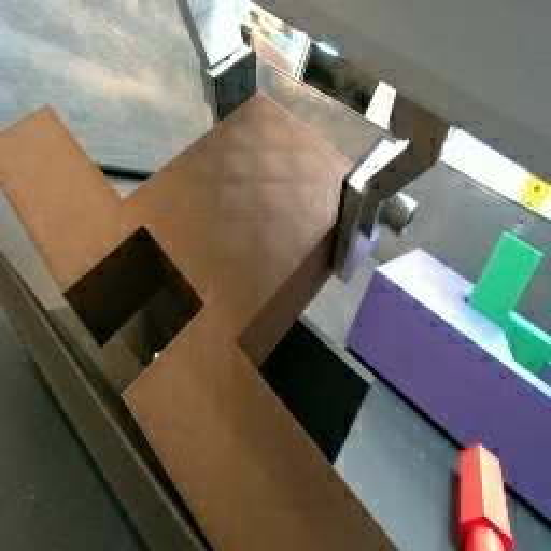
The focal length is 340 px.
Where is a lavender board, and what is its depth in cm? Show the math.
Location: (414, 323)
Endpoints: (438, 422), (507, 342)
Size in pixels = sqrt((507 - 438)**2 + (422 - 342)**2) = 106 px
Real size ~ 7.1 cm
Depth = focal length * real size / size in pixels = 340 * 7.1 / 106 = 22.8 cm
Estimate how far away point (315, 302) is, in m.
0.30
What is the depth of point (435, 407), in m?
0.23
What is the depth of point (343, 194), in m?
0.11
